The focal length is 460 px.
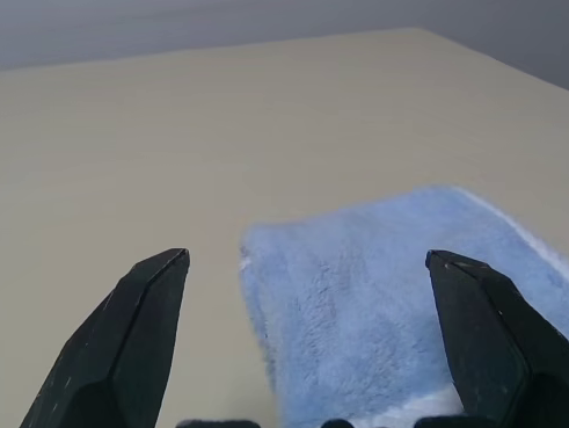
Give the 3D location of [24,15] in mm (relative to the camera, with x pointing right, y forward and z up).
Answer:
(-365, 629, 279)

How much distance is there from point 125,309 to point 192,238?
23.6 centimetres

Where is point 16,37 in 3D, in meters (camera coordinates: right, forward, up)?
(-0.385, 0.642, 0.254)

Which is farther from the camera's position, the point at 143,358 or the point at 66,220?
the point at 66,220

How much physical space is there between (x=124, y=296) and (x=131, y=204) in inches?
11.17

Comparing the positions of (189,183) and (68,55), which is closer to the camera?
(189,183)

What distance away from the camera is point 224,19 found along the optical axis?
68.8cm

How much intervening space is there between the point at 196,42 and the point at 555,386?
27.83 inches

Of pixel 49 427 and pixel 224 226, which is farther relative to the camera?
pixel 224 226

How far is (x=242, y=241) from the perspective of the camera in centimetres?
31.9

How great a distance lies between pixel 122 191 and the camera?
37.8 cm

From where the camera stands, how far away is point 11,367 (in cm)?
23.9

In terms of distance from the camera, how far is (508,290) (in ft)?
0.325

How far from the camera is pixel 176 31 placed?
68.3 cm

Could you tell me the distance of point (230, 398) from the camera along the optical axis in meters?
0.222

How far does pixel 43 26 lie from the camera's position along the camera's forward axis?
64.0 centimetres

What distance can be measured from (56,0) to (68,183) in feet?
1.255
